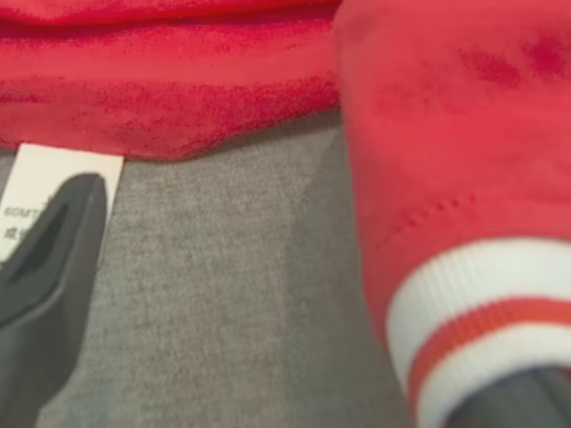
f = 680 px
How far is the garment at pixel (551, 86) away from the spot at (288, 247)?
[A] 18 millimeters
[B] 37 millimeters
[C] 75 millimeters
C
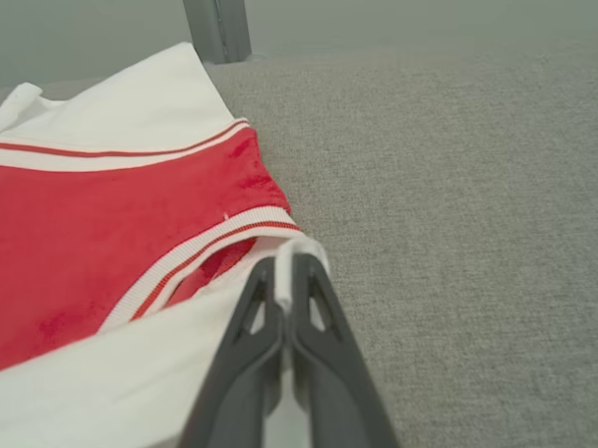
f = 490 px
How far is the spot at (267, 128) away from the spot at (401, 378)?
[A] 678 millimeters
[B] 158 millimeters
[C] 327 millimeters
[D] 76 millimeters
B
